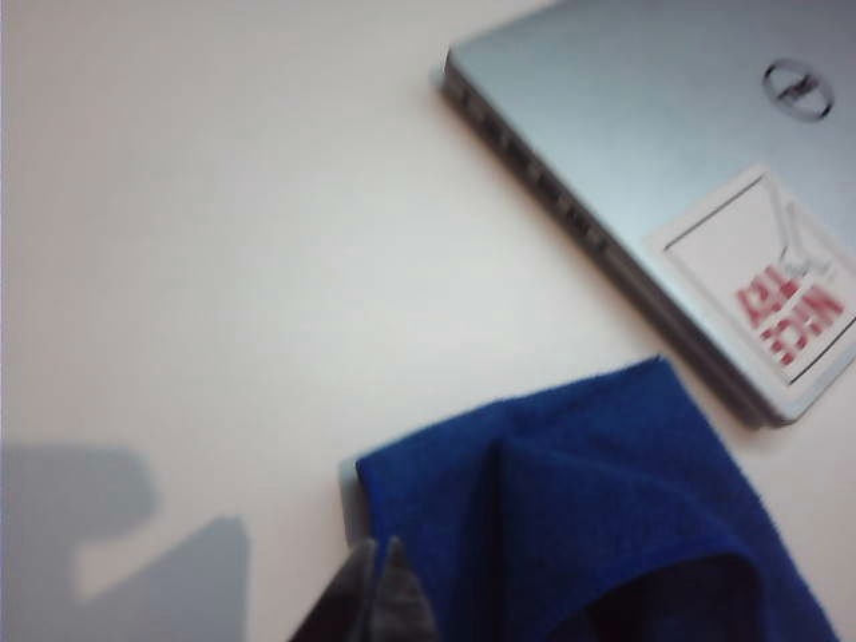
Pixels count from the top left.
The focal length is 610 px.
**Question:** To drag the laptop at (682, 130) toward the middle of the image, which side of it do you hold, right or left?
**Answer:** left

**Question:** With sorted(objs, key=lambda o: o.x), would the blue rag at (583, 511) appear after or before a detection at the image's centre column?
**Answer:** after

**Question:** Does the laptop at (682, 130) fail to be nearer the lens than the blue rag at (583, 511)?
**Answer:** yes

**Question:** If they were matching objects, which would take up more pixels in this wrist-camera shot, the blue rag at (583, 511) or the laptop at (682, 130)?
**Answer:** the blue rag

